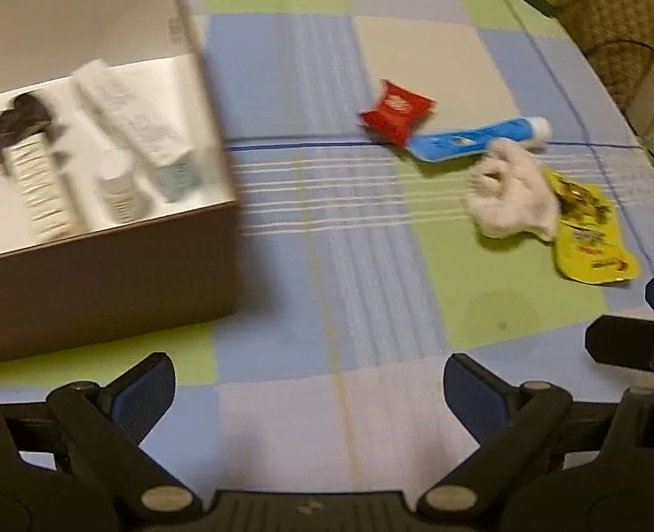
- What's the camera depth reading for the white bottle @ <119, 193>?
- About 27.6 centimeters from the camera.
- Identify the one closer to the camera: the white cloth @ <510, 198> or the blue tube @ <478, 138>.
- The white cloth.
- So which is further, the red packet @ <397, 110> or the box @ <75, 311>?
- the red packet
- Where along the depth axis is the checked cloth @ <374, 285>, counting from the camera?
- Close to 31.7 centimeters.
- What is the true 3D distance from the blue tube @ <478, 138> to the box @ <75, 311>?
- Somewhere around 32.8 centimeters.
